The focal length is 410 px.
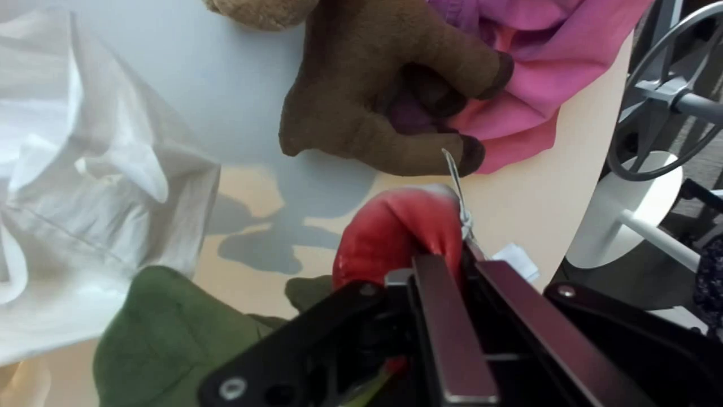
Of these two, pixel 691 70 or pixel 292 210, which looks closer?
pixel 292 210

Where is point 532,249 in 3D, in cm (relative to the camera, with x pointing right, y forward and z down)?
(15.9, 38.8, 4.1)

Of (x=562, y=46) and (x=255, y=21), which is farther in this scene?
(x=562, y=46)

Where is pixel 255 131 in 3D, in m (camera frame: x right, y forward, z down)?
(-0.067, 0.258, -0.046)

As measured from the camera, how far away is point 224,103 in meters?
0.24

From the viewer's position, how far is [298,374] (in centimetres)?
8.4

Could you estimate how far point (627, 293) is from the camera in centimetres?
215.3

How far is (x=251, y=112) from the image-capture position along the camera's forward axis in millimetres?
250

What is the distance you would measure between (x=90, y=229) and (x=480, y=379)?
0.567 feet

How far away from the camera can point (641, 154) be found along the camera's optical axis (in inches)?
52.82

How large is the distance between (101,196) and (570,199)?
354mm

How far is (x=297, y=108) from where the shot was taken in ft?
0.75

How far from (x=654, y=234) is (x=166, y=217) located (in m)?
2.09

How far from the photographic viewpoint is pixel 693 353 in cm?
9.5

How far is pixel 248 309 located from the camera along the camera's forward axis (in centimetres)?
33.7

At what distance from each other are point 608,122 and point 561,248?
0.12m

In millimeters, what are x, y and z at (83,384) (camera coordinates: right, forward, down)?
(-213, 317, 136)

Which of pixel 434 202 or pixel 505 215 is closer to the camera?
pixel 434 202

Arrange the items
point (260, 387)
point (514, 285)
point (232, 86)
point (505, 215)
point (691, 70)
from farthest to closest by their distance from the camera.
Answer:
point (691, 70), point (505, 215), point (232, 86), point (514, 285), point (260, 387)

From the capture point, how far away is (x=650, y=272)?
2110 millimetres

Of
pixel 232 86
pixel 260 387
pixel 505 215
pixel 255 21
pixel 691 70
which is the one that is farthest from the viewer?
pixel 691 70

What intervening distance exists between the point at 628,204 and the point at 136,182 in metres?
2.02

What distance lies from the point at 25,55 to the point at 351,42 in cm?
15.0
